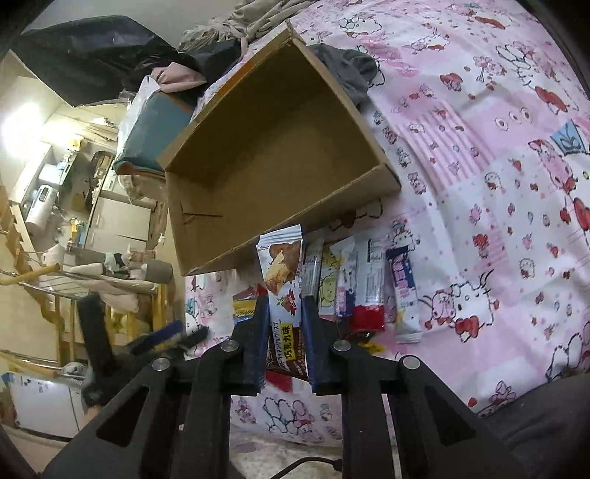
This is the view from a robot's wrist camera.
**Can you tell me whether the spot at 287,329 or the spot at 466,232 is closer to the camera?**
The spot at 287,329.

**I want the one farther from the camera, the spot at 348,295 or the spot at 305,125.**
The spot at 305,125.

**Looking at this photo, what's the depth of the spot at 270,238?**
5.0 inches.

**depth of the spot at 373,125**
9.6 inches.

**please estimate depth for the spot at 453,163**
6.5 inches.

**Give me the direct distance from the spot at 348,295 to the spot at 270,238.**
4.0 inches.

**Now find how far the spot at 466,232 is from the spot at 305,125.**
9.3 inches.

